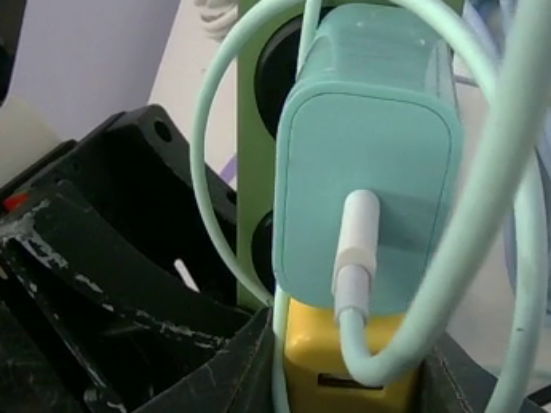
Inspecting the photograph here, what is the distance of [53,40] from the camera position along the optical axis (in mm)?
603

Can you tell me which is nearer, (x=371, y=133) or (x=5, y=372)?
(x=371, y=133)

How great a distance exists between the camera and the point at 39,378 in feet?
0.561

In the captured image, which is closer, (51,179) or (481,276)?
(51,179)

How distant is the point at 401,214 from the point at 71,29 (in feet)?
1.872

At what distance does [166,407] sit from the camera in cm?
8.9

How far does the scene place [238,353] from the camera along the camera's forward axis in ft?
0.372

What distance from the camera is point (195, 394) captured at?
3.70 inches

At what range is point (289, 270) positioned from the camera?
0.346 feet

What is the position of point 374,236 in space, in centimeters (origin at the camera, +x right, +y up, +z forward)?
(1.4, -0.4, 8.9)

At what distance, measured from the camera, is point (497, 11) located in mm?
298

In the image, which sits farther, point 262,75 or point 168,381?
point 168,381

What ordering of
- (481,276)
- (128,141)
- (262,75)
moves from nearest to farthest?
1. (262,75)
2. (128,141)
3. (481,276)

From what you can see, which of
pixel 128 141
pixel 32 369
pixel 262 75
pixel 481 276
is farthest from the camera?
pixel 481 276

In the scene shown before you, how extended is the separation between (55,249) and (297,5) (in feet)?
0.251

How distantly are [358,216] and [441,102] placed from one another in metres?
0.020

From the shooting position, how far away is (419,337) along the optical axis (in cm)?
6.7

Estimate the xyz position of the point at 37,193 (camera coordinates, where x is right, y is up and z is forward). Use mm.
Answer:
(-58, 3, 162)

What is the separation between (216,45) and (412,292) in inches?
18.11

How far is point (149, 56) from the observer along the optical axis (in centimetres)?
64.9

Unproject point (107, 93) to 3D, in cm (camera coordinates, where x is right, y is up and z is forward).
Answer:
(-16.1, 10.9, 64.6)

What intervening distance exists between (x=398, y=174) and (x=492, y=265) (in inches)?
8.87

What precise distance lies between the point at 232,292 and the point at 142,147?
5.4cm
